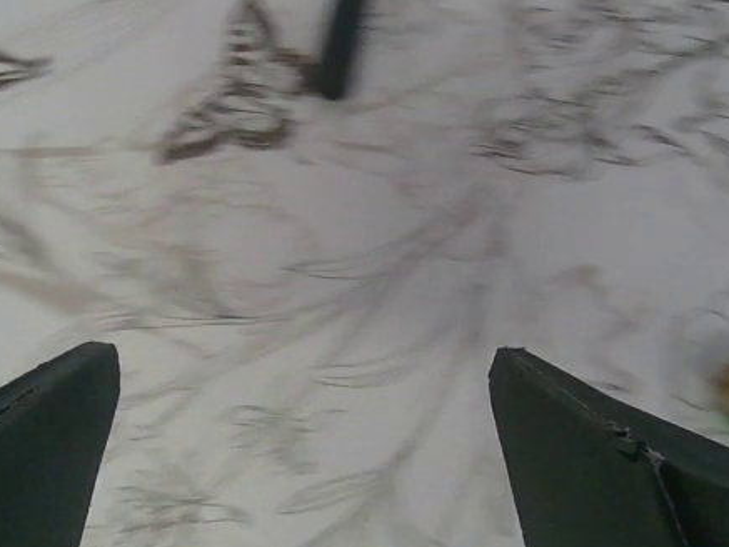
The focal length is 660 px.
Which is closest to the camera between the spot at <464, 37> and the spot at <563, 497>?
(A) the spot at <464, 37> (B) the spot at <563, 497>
(B) the spot at <563, 497>

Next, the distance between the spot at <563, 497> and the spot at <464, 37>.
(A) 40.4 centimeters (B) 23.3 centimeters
(B) 23.3 centimeters

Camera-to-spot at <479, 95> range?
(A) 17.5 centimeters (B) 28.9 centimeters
(B) 28.9 centimeters

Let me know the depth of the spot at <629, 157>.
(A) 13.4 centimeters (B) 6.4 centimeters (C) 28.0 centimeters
(C) 28.0 centimeters

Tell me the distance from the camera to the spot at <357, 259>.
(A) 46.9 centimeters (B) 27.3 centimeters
(B) 27.3 centimeters

